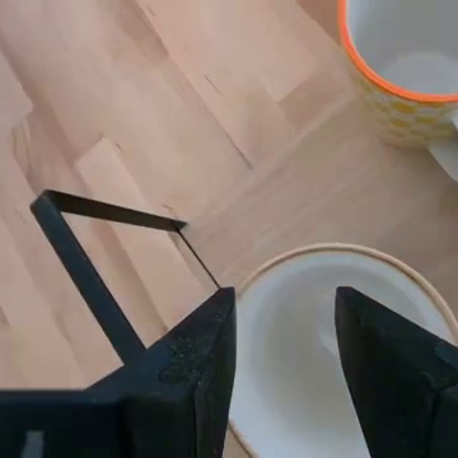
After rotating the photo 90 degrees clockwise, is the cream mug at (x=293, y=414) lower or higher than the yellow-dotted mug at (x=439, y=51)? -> higher
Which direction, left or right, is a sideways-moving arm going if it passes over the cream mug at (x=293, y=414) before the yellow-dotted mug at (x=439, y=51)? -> right
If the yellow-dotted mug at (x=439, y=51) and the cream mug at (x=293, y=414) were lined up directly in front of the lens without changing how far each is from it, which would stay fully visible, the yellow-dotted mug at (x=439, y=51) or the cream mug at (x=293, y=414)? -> the cream mug
